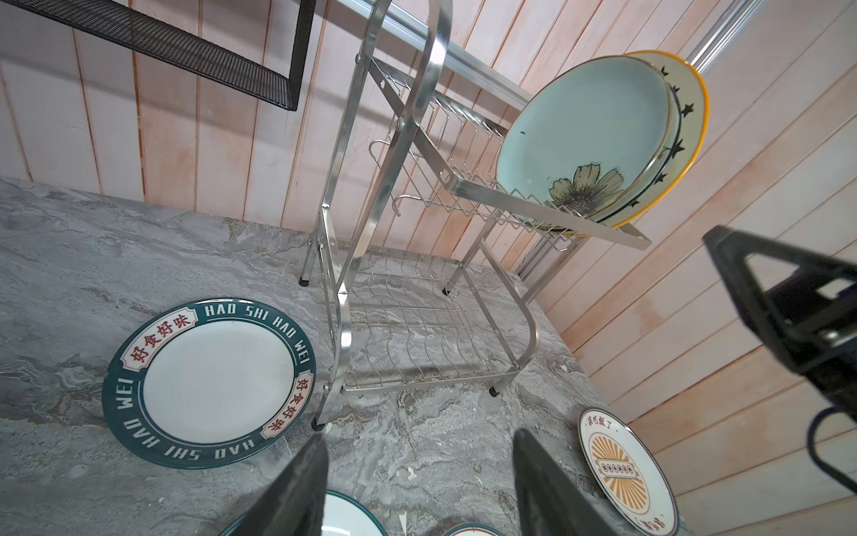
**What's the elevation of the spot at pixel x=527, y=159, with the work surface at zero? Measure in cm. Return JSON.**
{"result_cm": 32}

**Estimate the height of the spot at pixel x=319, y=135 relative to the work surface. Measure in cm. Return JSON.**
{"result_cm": 18}

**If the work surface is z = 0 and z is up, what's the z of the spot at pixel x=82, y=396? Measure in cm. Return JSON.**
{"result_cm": 0}

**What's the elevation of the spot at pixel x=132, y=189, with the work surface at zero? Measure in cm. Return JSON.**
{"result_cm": 2}

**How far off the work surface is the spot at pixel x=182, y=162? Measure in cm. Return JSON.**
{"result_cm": 8}

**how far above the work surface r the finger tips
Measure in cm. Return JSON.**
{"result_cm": 29}

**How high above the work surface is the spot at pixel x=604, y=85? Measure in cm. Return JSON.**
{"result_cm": 42}

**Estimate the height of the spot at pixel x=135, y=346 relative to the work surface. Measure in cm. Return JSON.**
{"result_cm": 2}

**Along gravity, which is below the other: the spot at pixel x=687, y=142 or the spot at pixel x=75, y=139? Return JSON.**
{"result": "spot at pixel x=75, y=139"}

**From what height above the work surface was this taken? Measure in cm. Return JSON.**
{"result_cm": 38}

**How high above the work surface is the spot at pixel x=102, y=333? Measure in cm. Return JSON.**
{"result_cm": 0}

